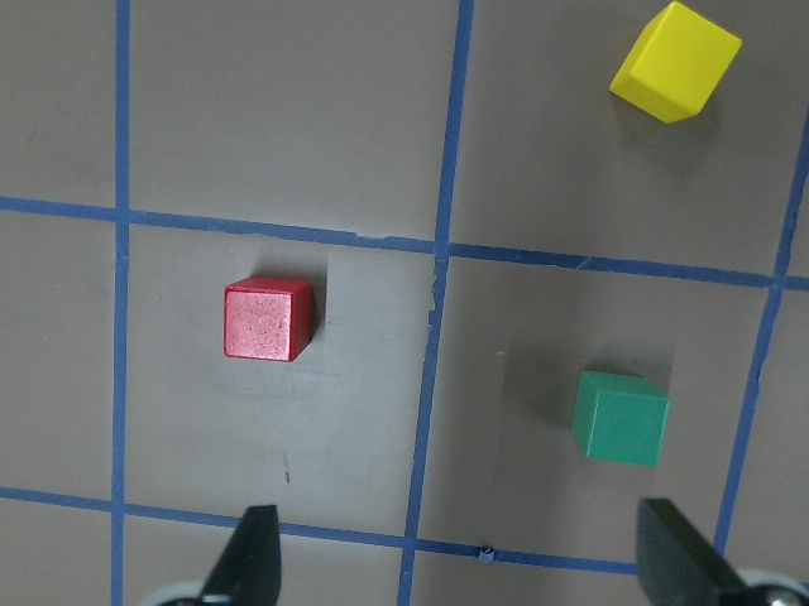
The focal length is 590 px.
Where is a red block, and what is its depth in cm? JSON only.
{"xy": [268, 309], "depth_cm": 38.9}
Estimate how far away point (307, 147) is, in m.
0.420
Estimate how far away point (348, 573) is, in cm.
47.7
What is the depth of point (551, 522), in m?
0.459
